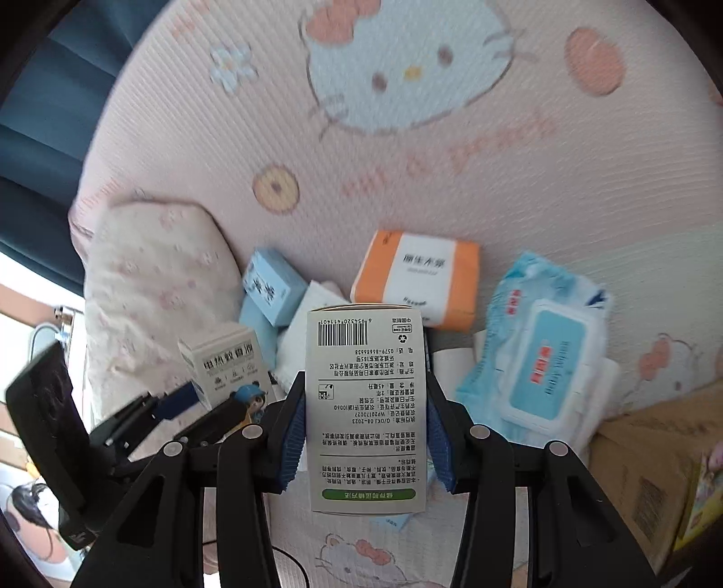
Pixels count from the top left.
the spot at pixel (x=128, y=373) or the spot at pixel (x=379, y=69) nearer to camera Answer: The spot at pixel (x=379, y=69).
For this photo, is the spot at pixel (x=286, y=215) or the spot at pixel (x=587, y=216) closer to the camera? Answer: The spot at pixel (x=587, y=216).
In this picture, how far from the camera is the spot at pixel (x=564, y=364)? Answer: 17.4 cm.
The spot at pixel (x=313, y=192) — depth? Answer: 27.6 cm.
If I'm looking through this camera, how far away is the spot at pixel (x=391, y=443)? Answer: 9.8 cm.
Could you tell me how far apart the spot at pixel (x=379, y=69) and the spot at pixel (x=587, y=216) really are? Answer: 23.9 cm.
